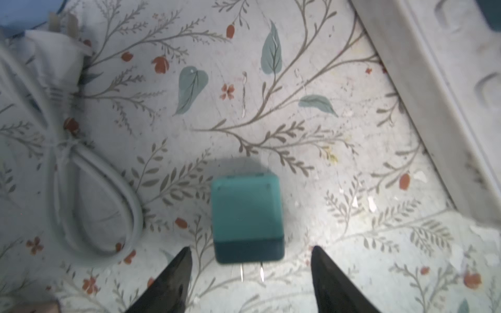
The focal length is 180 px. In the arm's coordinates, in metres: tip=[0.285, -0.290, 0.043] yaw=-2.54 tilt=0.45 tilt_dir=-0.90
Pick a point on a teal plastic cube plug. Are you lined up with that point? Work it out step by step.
Teal plastic cube plug: pixel (246, 214)
Going straight down, the gripper lands at: (249, 250)
Gap right in the image ≈ -0.002 m
Gap up in the image ≈ 0.021 m
Image right, in the arm's axes = (cos(yaw), sin(yaw)) = (cos(-2.54), sin(-2.54)) = (-0.824, -0.566)
Image up, in the arm's axes = (-sin(yaw), cos(yaw)) = (0.566, -0.824)
Move = gap right × image right + gap up × image up = -0.002 × (-0.824, -0.566) + 0.021 × (0.566, -0.824) = (0.014, -0.016) m
New position = tip + move = (0.285, -0.290) + (0.014, -0.016) = (0.299, -0.306) m
Length of the move = √(0.014² + (-0.016)²) = 0.021 m
Lined up (within 0.02 m)? 0.021 ≥ 0.02, so no
